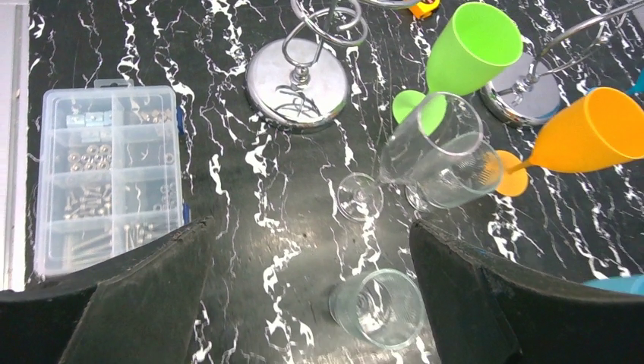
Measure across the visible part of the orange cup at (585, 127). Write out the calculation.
True span ~ 8.7 cm
Endpoints: (585, 95), (585, 171)
Span in pixels = 171 - 95 = 76 px
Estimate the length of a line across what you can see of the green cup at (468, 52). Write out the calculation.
True span ~ 7.5 cm
Endpoints: (441, 34), (499, 73)
Span in pixels = sqrt((499 - 441)**2 + (73 - 34)**2) = 70 px
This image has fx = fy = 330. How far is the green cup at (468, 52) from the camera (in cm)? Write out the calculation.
Distance from the camera = focal length * true span / span in pixels = 330 * 7.5 / 70 = 35.4 cm
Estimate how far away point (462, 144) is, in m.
0.259
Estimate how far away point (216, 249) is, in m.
0.383
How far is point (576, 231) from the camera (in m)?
0.493
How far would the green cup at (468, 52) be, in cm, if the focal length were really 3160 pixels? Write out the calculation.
Distance from the camera = focal length * true span / span in pixels = 3160 * 7.5 / 70 = 338.6 cm
